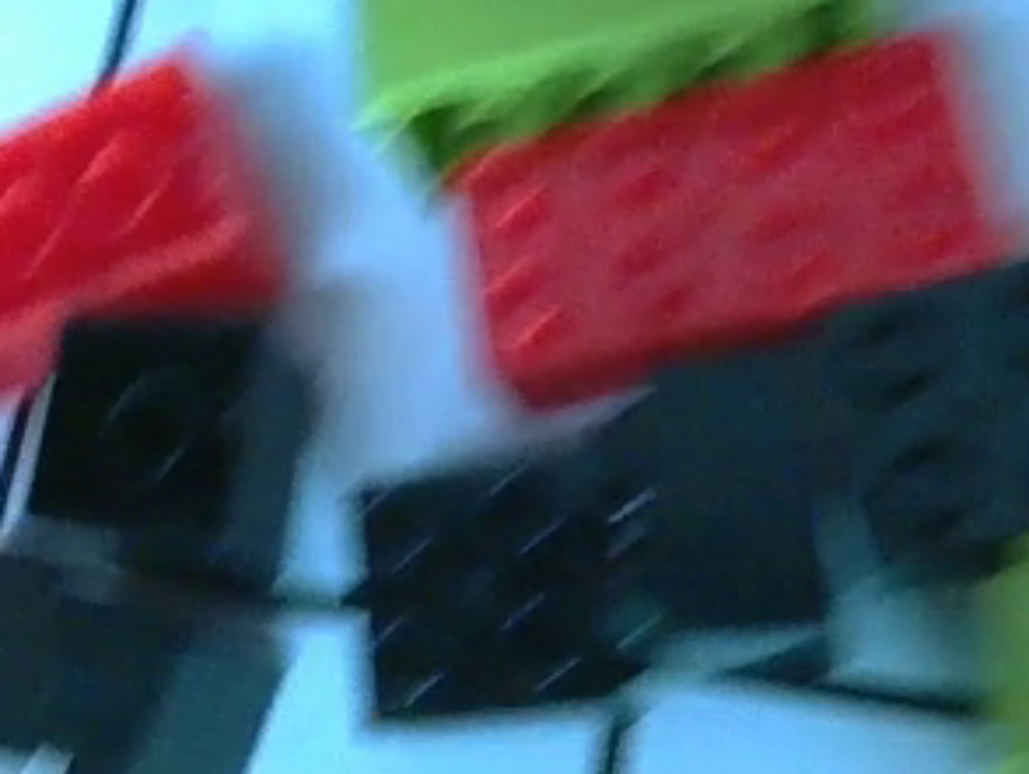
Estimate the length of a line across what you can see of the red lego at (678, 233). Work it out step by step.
True span ≈ 6.0 cm
Edges: (480, 289), (976, 151)
Apparent span = √((976 - 480)² + (289 - 151)²) = 515 px
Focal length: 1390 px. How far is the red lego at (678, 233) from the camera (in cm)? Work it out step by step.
Depth = focal length × true span / apparent span = 1390 × 6.0 / 515 = 16.2 cm
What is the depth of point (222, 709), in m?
0.177
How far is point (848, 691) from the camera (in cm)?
16.8
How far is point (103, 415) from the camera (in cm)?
18.5
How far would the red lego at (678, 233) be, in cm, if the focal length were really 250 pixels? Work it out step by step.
Depth = focal length × true span / apparent span = 250 × 6.0 / 515 = 2.9 cm
